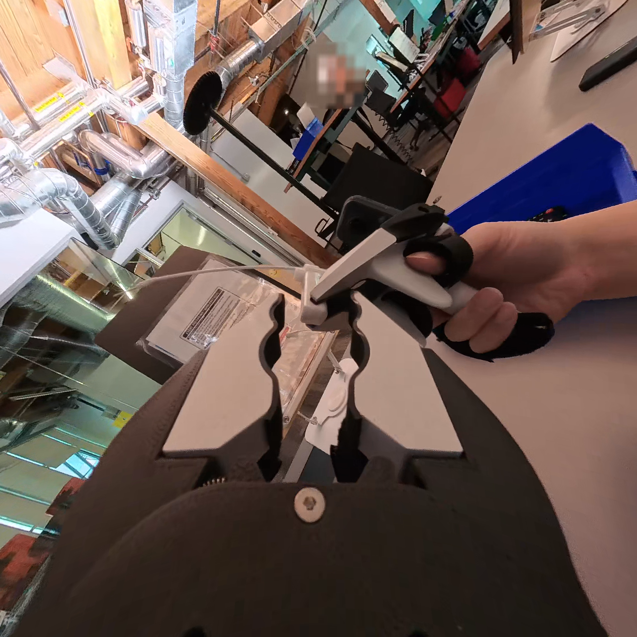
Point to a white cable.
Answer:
(220, 269)

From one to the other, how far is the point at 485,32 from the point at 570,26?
88.2 cm

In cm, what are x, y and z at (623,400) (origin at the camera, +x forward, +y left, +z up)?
(24.8, -28.3, -7.6)

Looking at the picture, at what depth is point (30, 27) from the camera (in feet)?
6.905

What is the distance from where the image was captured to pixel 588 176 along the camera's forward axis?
1.247 ft

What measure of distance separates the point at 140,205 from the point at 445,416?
4.661 m

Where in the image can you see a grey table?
(517, 431)

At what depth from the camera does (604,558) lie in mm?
206

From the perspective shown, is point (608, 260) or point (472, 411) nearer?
point (472, 411)

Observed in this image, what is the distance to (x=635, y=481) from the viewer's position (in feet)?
0.708

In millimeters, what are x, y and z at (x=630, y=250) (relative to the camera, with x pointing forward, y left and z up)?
(178, -208, 45)

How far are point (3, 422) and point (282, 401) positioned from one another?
20.234 feet

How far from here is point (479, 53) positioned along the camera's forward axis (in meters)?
4.357

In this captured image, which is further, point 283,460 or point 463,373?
point 283,460

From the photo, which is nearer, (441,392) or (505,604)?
(505,604)

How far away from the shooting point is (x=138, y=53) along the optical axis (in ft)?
7.706

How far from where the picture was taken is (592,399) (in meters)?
0.266

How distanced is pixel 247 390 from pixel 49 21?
12.375ft

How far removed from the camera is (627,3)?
2.208 ft

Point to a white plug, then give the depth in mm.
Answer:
(310, 303), 130 mm

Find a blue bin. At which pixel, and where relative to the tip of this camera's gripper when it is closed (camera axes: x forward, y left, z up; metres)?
(568, 179), offset (0.239, -0.368, 0.190)
